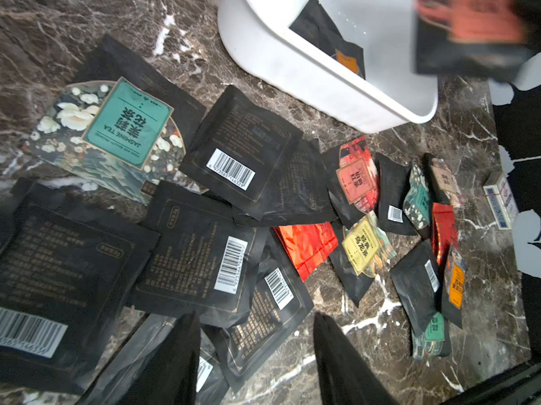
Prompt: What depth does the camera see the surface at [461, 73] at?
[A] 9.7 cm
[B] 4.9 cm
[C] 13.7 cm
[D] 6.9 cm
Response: [C] 13.7 cm

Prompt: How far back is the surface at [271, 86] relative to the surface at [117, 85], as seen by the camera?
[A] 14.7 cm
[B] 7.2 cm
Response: [B] 7.2 cm

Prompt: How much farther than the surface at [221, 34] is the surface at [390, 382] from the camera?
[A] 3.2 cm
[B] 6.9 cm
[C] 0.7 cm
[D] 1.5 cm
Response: [B] 6.9 cm

